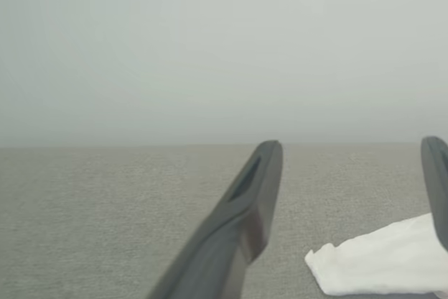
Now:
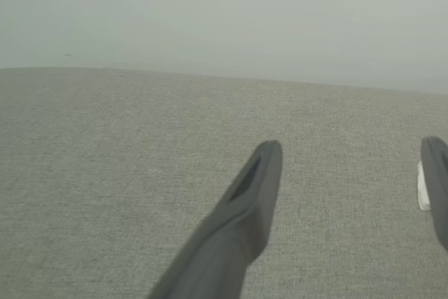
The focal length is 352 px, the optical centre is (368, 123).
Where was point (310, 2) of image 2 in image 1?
[225, 58]
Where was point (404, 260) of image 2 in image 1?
out of view
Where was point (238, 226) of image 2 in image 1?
on the gripper
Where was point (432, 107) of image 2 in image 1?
[352, 161]
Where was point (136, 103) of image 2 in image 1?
[17, 194]
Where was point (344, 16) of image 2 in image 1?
[262, 70]
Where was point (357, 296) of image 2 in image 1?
out of view
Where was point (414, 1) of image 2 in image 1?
[333, 50]
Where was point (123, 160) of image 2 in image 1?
out of view
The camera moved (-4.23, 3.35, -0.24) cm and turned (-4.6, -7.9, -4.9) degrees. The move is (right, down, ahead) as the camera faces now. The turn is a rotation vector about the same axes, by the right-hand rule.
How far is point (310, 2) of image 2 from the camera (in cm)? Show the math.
Same point in image 1: (225, 58)
Lens distortion: small
Corrected for the turn = (225, 58) rotated by (4.6, 7.9, 4.9) degrees = (284, 22)
Parallax in x = 284 - 310 = -26 px
Pixels from centre = 284 - 368 = -84 px
Depth = (focal length * move right - pixels from centre * move ahead) / parallax = (352 * (-4.23) - (-84) * (-0.24)) / (-26) = (-1488.96 - 20.16) / (-26) = -1509.12 / (-26) = 58.0 cm
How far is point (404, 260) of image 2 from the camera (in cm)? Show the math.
Same point in image 1: out of view, so can't triangulate
Depth ~ 23.4 cm
